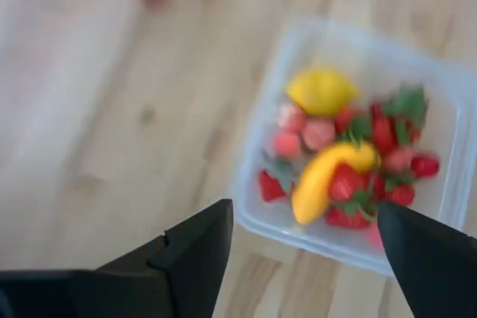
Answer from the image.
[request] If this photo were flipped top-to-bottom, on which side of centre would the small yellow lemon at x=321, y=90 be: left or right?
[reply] right
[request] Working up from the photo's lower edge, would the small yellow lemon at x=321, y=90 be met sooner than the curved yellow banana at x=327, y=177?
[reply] no
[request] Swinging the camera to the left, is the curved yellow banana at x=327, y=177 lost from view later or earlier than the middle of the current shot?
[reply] earlier
